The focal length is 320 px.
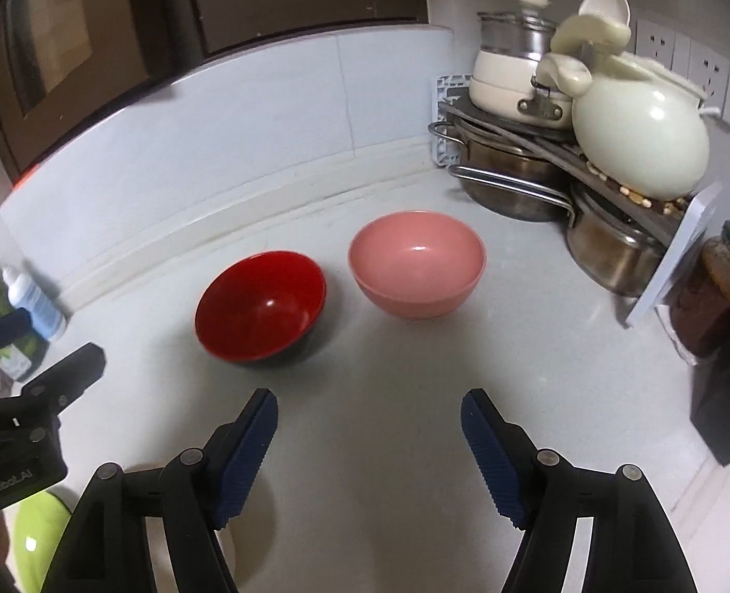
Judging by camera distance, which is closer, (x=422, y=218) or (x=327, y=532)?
(x=327, y=532)

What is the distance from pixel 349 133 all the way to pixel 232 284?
0.284m

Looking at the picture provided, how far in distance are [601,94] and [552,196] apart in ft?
0.511

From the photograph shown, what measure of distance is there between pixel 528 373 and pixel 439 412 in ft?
0.286

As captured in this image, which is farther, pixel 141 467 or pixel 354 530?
pixel 141 467

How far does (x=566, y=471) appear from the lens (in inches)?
2.36

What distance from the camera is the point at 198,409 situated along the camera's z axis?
10.14 inches

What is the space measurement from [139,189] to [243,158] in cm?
16.0

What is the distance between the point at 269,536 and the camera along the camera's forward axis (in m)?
0.180

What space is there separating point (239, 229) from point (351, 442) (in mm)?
353

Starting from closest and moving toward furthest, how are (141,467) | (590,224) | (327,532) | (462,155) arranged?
(327,532) < (141,467) < (590,224) < (462,155)

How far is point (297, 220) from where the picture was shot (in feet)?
1.444

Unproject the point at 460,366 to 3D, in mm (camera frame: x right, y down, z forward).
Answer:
(82, 60, 262)

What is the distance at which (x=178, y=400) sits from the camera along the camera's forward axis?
26.5 centimetres

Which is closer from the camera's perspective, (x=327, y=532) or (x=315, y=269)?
(x=327, y=532)

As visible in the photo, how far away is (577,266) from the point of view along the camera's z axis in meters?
0.322

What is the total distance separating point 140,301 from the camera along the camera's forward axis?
374mm

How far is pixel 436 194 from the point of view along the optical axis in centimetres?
44.7

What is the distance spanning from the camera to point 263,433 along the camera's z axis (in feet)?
0.307

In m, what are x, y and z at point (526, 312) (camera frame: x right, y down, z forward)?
(0.161, 0.015, 0.289)

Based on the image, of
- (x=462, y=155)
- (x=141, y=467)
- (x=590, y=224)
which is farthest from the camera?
(x=462, y=155)

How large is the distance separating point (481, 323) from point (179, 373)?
1.015 feet

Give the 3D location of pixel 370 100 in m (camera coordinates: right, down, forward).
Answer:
(0.007, -0.283, 0.398)
